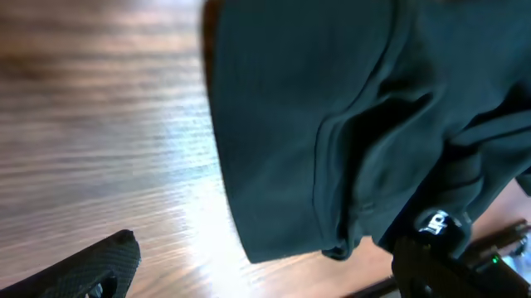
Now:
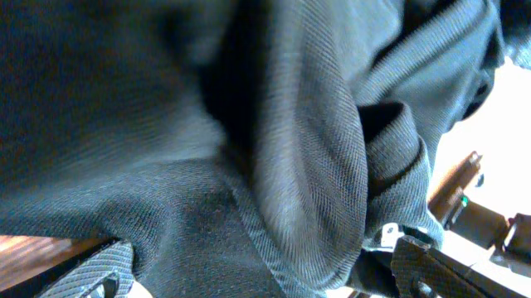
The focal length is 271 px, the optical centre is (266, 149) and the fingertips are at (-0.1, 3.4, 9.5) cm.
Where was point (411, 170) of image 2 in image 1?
[467, 186]
